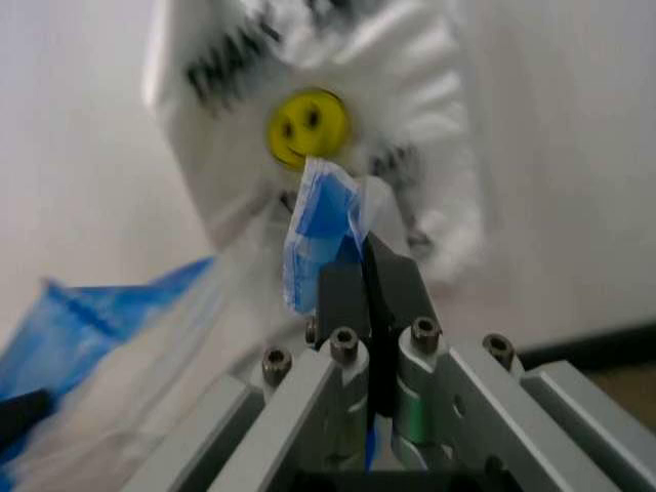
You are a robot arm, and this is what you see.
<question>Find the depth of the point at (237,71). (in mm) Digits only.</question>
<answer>371</answer>
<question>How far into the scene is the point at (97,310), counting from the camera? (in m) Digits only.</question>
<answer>0.218</answer>
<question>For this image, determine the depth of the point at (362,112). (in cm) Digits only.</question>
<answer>33.7</answer>
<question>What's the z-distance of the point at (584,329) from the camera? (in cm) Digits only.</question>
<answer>43.7</answer>
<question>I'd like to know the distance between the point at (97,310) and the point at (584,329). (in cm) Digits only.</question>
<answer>54.3</answer>
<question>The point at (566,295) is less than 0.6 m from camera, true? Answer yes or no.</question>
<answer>yes</answer>
